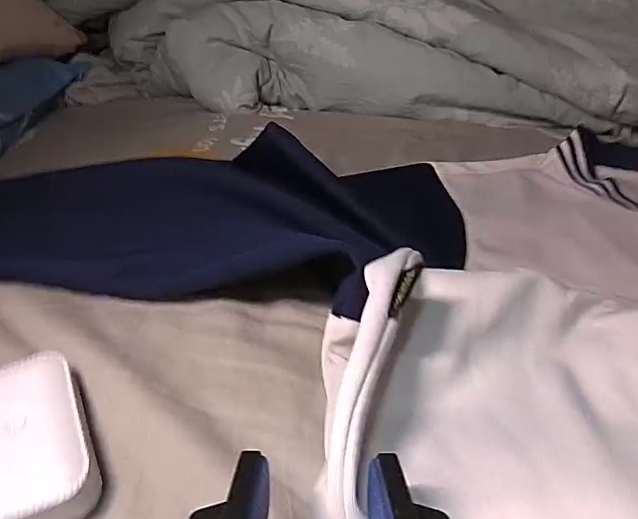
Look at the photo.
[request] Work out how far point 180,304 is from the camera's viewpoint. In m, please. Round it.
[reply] Looks like 0.26 m.
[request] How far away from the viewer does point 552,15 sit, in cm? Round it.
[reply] About 57 cm.
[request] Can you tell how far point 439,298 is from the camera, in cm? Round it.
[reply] The camera is 18 cm from point 439,298.
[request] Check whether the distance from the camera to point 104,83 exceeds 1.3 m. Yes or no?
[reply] no
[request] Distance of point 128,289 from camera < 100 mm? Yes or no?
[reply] no
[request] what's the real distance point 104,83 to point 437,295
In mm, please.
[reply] Looks like 694 mm.
